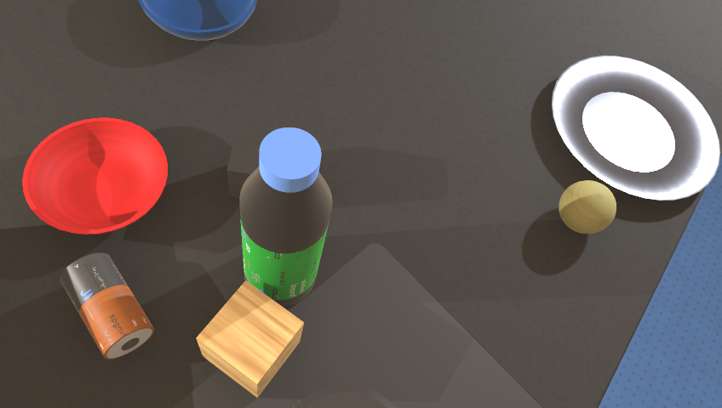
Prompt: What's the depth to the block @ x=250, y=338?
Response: about 34.6cm

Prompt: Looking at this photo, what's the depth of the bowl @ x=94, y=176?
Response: about 42.6cm

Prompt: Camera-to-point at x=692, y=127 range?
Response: about 53.3cm

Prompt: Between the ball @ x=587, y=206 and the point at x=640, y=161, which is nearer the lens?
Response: the ball @ x=587, y=206

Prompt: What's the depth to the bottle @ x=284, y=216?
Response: about 29.7cm

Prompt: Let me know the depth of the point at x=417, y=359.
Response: about 40.2cm

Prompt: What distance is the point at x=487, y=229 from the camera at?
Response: about 46.1cm

